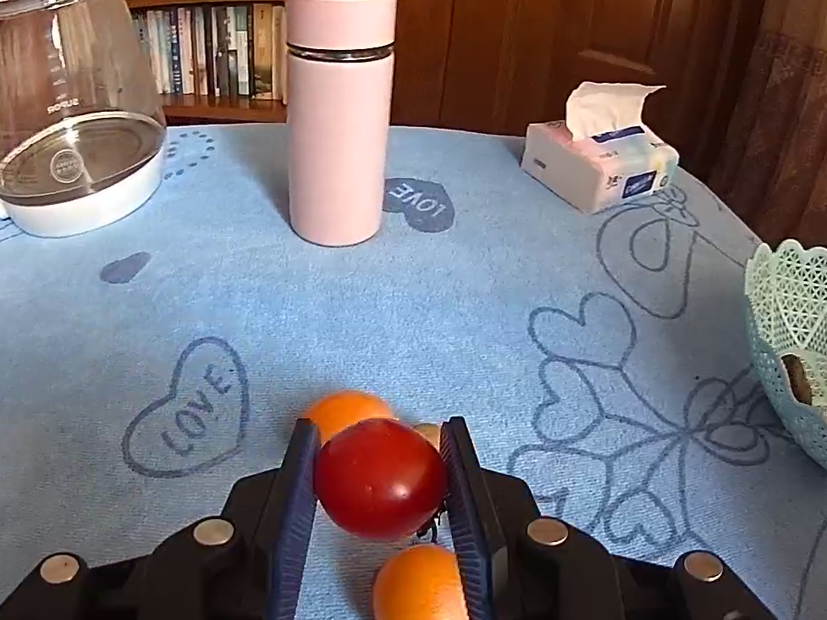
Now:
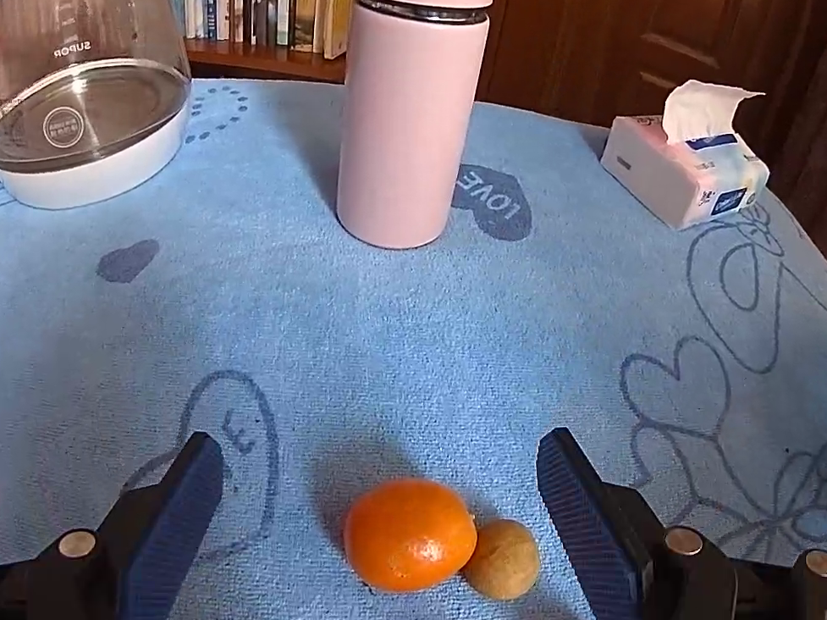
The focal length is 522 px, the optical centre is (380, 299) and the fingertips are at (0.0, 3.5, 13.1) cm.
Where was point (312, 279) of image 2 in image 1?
[272, 270]
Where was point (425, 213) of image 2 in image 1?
[360, 217]
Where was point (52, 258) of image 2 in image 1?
[62, 270]
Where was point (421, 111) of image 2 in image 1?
[348, 137]
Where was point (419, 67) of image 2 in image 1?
[342, 101]
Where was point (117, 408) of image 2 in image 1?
[122, 371]
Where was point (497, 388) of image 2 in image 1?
[420, 337]
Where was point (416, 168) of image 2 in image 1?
[349, 182]
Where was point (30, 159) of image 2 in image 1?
[38, 194]
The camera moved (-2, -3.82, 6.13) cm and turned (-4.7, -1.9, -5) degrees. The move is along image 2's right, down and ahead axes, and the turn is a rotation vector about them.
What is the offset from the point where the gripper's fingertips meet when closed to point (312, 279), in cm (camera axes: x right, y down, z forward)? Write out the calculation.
Same point in image 1: (272, 270)
Lens distortion: small
Corrected for the turn = (272, 270) rotated by (4.7, 1.9, 5) degrees = (294, 219)
Disparity in y = 219 - 279 = -60 px
Pixels from centre = 219 - 299 = -80 px
Depth = (focal length · move down - pixels from centre · move ahead) / disparity = (522 · (-3.82) - (-80) · 6.13) / (-60) = (-1994.04 - (-490.4)) / (-60) = -1503.64 / (-60) = 25.1 cm
Right of the camera = (x - centre x) · depth / focal length = (312 - 380) · 25.1 / 522 = -3.3 cm
Down from the camera = (y - centre y) · depth / focal length = (279 - 299) · 25.1 / 522 = -1.0 cm
From the fingertips = (right, down, depth) - fingertips = (-3.3, -1.0, 25.1) - (0.0, 3.5, 13.1) = (-3.3, -4.5, 12.0) cm
Between the fingers? no
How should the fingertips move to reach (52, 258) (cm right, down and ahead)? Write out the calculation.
Same point in image 1: (62, 270)
Lens distortion: noticeable, but triangulation still works here
Corrected for the turn = (62, 270) rotated by (4.7, 1.9, 5) degrees = (88, 201)
Disparity in y = 201 - 258 = -57 px
Pixels from centre = 201 - 299 = -98 px
Depth = (focal length · move down - pixels from centre · move ahead) / disparity = (522 · (-3.82) - (-98) · 6.13) / (-57) = (-1994.04 - (-600.74)) / (-57) = -1393.3 / (-57) = 24.4 cm
Right of the camera ≈ -17.9 cm
Down from the camera ≈ -2.2 cm
From the fingertips = (right, down, depth) - fingertips = (-17.9, -2.2, 24.4) - (0.0, 3.5, 13.1) = (-17.9, -5.7, 11.3) cm
Between the fingers? no
